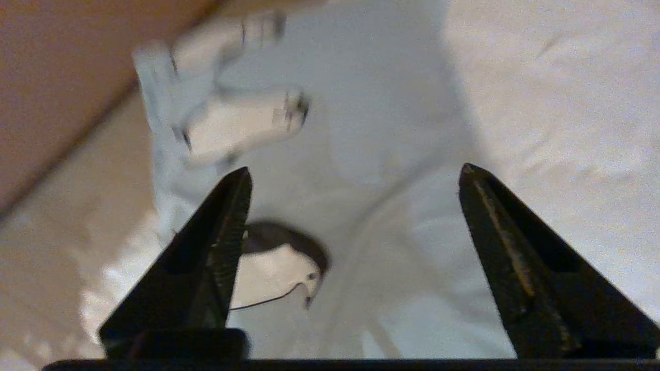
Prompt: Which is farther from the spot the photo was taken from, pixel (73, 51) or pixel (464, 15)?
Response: pixel (73, 51)

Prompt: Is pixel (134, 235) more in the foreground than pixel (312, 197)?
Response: nope

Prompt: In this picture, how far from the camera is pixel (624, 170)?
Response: about 43 cm

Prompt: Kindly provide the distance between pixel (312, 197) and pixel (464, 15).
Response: about 43 cm

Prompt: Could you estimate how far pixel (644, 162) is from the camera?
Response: about 44 cm

